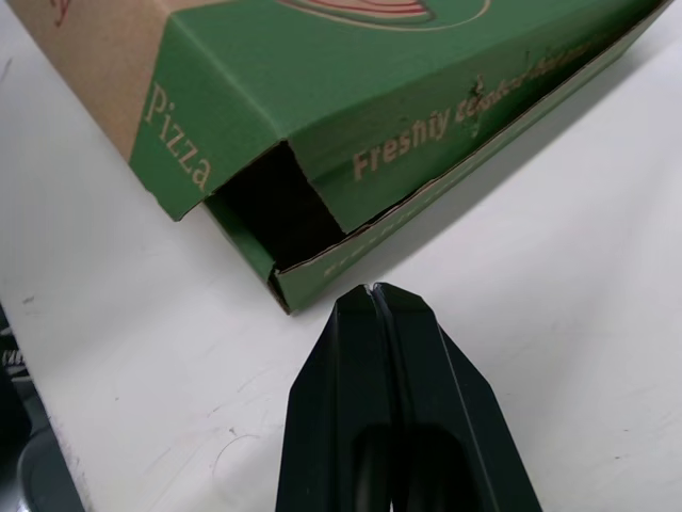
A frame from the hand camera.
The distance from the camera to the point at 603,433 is 5in.
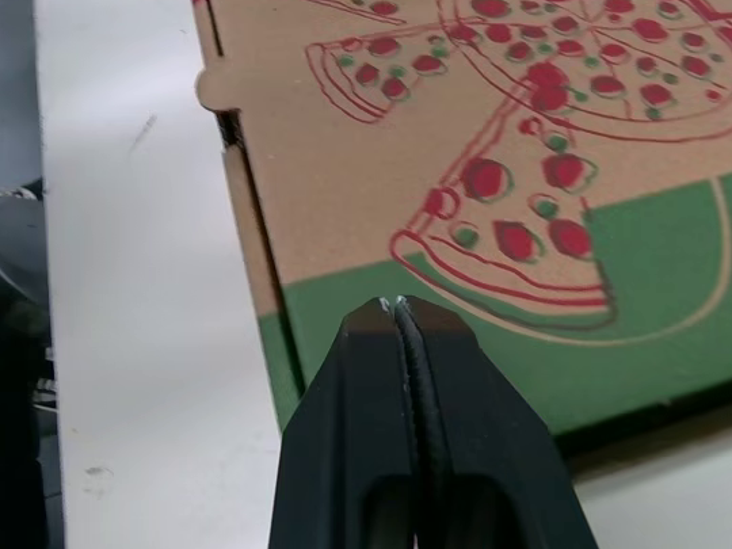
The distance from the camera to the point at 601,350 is 4in.
